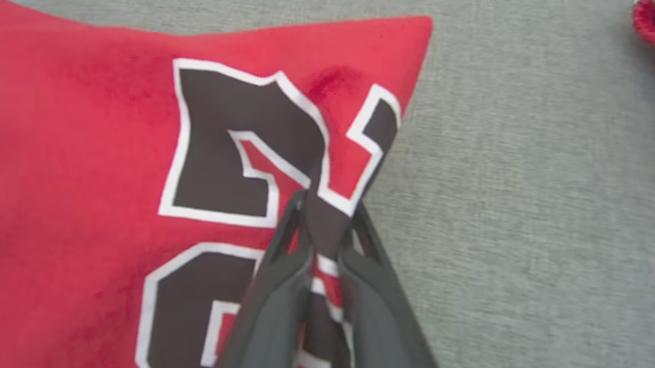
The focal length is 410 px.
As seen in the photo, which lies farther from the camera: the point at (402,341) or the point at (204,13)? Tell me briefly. Looks like the point at (204,13).
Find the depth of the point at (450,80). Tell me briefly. That's 0.171 m.
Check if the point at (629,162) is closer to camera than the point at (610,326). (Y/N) N
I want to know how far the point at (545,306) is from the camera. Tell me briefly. Roughly 0.133 m.
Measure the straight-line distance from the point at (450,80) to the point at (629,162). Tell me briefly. That's roughly 0.073 m.
